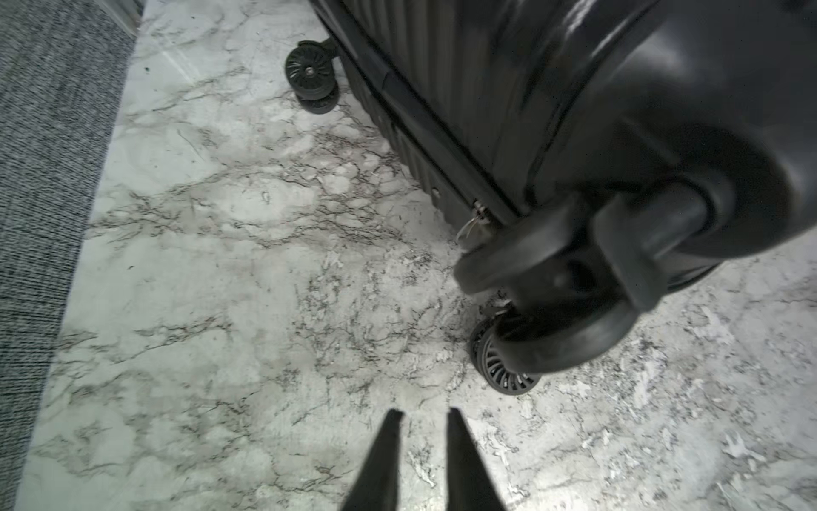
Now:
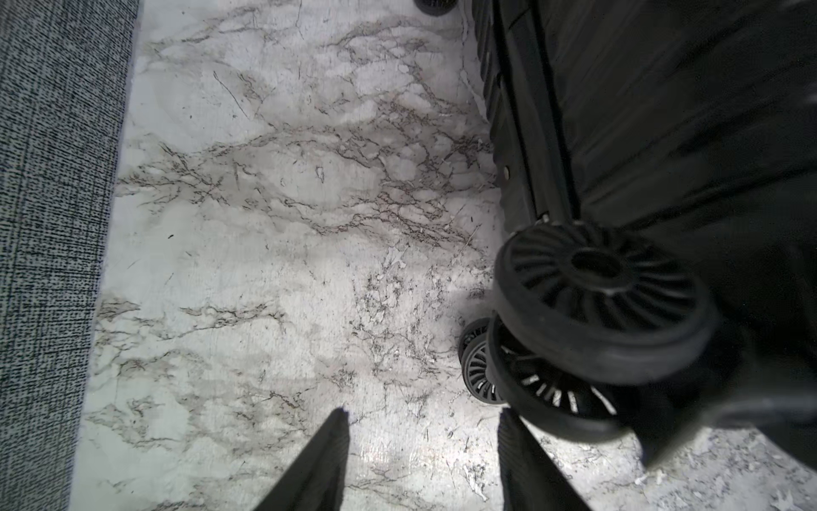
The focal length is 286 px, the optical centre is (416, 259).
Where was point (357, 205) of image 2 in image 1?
[298, 219]
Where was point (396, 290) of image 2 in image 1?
[335, 288]
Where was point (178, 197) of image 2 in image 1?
[140, 233]
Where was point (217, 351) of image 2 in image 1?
[167, 368]
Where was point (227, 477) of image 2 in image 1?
[169, 498]
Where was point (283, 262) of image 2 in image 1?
[232, 276]
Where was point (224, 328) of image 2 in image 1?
[175, 344]
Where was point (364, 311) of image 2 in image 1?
[306, 311]
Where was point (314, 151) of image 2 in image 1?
[261, 180]
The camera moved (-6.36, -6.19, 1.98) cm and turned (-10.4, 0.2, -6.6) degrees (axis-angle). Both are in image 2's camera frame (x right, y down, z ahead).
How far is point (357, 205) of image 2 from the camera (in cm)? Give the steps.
In image 1: (298, 219)
Lens distortion: small
With the camera's turn undone = (298, 219) rotated by (10.4, -0.2, 6.6) degrees = (300, 150)
Shift in x = 300 - 357 = -57 px
Pixels from centre = 300 - 416 = -116 px
Depth = (focal length × move right - pixels from centre × move ahead) / shift = (286 × (-6.36) - (-116) × 1.98) / (-57) = (-1818.96 - (-229.68)) / (-57) = -1589.28 / (-57) = 27.9 cm
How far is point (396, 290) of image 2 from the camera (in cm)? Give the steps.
In image 1: (335, 288)
Lens distortion: small
With the camera's turn undone = (335, 288) rotated by (10.4, -0.2, 6.6) degrees = (334, 226)
Shift in y = 226 - 290 = -64 px
Pixels from centre = 226 - 259 = -33 px
Depth = (focal length × move down - pixels from centre × move ahead) / shift = (286 × (-6.19) - (-33) × 1.98) / (-64) = (-1770.34 - (-65.34)) / (-64) = -1705 / (-64) = 26.6 cm
